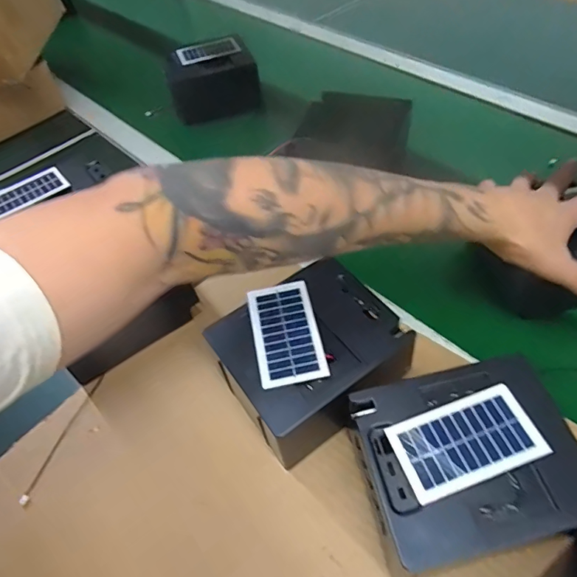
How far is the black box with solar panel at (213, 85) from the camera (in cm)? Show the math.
Opposite edges: (169, 90), (257, 69)
Real span ≈ 14.8 cm
Apparent span = √((257 - 169)² + (90 - 69)²) = 90 px
Focal length ≈ 450 px
Depth = focal length · real span / apparent span = 450 · 14.8 / 90 = 74.0 cm
